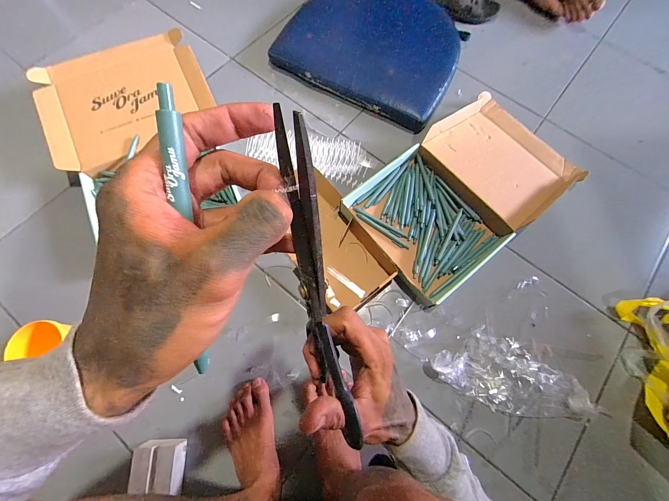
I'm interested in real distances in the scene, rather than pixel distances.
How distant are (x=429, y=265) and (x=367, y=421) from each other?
46.3cm

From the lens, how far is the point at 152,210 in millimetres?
123

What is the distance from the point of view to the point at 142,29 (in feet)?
2.75

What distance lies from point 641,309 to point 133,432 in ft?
3.35

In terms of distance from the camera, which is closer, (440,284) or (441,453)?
(441,453)

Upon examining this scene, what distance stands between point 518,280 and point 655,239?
0.41 metres

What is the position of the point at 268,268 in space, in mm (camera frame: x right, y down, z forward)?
(-149, 40, 637)

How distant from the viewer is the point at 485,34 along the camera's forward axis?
2.738ft

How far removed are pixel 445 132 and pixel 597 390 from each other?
66.6cm

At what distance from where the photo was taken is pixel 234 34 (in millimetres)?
842

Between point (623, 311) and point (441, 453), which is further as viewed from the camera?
point (623, 311)

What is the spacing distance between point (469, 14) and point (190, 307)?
1.12m

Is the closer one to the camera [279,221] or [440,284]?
[279,221]

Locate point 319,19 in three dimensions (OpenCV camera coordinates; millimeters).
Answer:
(-40, -606, 746)

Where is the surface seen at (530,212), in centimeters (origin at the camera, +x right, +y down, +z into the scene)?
(43.7, -8.4, 63.4)

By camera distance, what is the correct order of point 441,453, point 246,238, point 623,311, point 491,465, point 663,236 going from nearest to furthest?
point 246,238, point 441,453, point 491,465, point 623,311, point 663,236

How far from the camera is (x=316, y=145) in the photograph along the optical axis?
73.2 cm

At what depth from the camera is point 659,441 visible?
494 millimetres

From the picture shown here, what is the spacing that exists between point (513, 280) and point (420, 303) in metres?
0.21

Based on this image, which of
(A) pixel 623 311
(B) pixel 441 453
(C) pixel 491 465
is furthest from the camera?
(A) pixel 623 311

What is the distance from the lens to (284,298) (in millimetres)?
629

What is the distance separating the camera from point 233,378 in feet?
1.87

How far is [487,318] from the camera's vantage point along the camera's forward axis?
0.59 metres
